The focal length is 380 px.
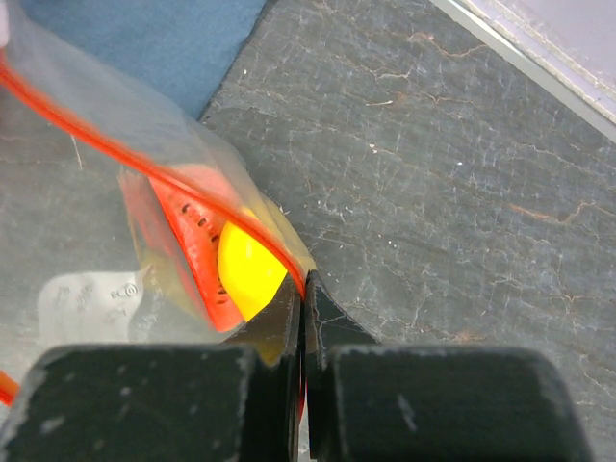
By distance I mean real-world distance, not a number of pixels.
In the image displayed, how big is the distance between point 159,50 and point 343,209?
0.830 feet

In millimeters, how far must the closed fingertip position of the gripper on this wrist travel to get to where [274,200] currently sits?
255

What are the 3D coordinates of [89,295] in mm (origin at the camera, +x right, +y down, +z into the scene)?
(-206, 60, 353)

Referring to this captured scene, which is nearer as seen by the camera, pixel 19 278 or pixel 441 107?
pixel 19 278

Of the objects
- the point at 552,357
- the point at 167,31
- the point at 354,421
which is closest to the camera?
the point at 354,421

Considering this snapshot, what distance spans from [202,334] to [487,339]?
1.022ft

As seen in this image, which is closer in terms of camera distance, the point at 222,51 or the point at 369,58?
the point at 222,51

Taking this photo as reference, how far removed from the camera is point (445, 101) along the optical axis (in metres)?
0.451

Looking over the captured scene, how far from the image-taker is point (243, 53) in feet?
1.352

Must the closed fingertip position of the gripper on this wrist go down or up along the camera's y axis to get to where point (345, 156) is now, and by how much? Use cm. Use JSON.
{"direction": "up", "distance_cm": 10.1}

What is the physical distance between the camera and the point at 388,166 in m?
0.426

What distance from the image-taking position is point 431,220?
42.7 cm

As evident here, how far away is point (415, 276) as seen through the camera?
1.361 ft

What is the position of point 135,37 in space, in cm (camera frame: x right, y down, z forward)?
(-17.7, -20.0, 38.1)

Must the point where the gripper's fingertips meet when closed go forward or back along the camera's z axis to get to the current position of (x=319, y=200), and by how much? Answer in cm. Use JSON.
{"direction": "forward", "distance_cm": 25.7}

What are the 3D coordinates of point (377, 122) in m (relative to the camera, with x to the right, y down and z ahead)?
(0.080, -0.126, 0.431)

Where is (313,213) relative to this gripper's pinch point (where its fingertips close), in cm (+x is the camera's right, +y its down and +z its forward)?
(0.8, -3.7, 25.4)

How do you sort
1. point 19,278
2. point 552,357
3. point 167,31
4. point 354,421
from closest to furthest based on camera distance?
point 354,421 < point 19,278 < point 167,31 < point 552,357

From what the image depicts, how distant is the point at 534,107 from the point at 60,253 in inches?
22.33

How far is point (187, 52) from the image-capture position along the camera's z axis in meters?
0.391

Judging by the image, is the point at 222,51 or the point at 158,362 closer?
the point at 158,362

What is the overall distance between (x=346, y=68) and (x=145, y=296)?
329mm

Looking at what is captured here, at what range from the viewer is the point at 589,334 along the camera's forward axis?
1.463 feet

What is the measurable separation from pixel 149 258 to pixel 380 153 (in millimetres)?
271

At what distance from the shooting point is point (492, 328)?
16.69 inches

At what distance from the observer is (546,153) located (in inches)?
18.43

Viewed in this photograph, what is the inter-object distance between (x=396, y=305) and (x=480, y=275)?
110 millimetres
